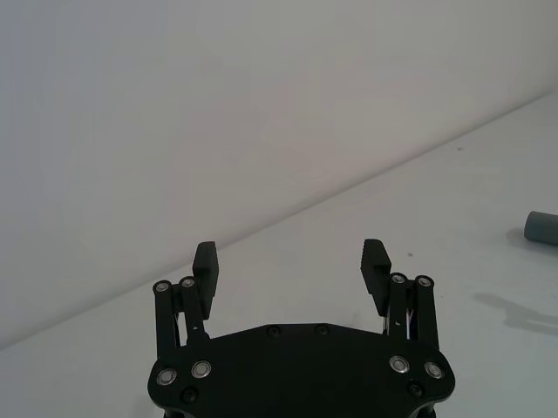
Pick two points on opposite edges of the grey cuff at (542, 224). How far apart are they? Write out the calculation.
True size ≈ 3.0 cm
Opposite edges: (540, 242), (544, 212)
Size in pixels = sqrt((544 - 540)^2 + (242 - 212)^2) = 30 px
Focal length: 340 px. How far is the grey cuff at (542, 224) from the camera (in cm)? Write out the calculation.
Depth = focal length * true size / size in pixels = 340 * 3.0 / 30 = 34.0 cm
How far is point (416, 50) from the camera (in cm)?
51.3
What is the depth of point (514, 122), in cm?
59.9
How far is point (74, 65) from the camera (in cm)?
31.6
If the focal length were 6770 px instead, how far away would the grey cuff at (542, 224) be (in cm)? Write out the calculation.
Depth = focal length * true size / size in pixels = 6770 * 3.0 / 30 = 677.0 cm
